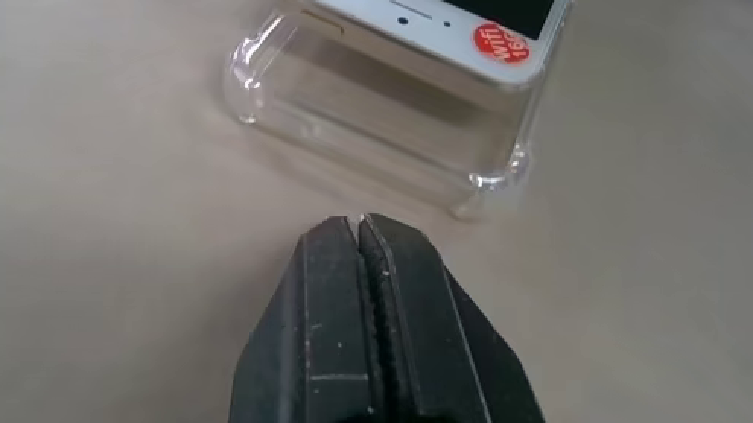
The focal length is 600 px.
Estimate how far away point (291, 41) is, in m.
0.127
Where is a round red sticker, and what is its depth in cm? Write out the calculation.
Pixel: (499, 43)
Edge pixels: (474, 31), (527, 57)
Apparent size = sqrt((527 - 474)**2 + (57 - 31)**2) = 59 px
True size ~ 1.1 cm
Distance from the camera = focal length * true size / apparent size = 600 * 1.1 / 59 = 11.2 cm
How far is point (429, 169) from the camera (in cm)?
11.5
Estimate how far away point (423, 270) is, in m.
0.073
